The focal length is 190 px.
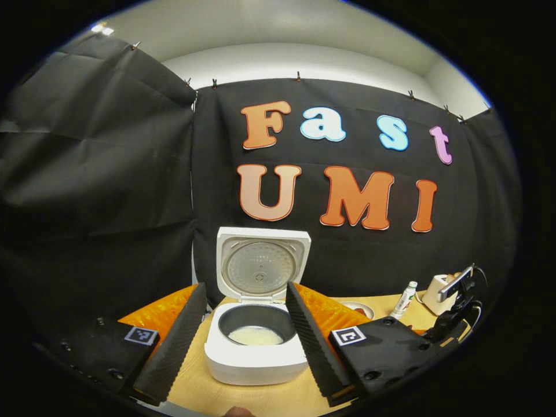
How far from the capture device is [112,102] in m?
0.367

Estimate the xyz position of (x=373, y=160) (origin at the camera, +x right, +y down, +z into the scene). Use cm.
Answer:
(48.5, -26.7, 81.2)

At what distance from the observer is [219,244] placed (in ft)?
1.372

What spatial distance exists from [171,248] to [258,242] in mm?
606

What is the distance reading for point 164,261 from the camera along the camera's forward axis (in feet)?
2.429

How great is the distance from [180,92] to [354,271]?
1.474m

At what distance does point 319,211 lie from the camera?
859 mm

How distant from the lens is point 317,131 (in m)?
0.854

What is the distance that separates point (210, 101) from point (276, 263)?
1.106 m

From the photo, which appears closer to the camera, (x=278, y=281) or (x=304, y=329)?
(x=304, y=329)

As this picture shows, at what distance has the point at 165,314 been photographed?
0.082 m

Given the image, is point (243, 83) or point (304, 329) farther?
point (243, 83)

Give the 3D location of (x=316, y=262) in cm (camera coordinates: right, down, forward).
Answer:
(19.6, 29.7, 86.2)

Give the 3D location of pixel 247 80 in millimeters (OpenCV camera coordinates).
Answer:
(-147, -950, 925)

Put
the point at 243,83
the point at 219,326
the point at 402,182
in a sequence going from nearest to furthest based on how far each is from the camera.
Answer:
1. the point at 219,326
2. the point at 402,182
3. the point at 243,83

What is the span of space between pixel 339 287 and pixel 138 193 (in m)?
1.055

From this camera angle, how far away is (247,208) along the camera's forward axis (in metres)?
0.921

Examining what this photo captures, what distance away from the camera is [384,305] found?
63.0 cm

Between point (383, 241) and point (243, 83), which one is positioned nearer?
point (383, 241)

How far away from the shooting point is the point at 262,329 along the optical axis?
0.451 metres

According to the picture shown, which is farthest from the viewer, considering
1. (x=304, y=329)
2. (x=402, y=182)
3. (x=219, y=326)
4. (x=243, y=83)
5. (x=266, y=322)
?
(x=243, y=83)

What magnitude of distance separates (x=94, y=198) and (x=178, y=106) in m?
0.756

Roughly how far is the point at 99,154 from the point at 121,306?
0.686 m
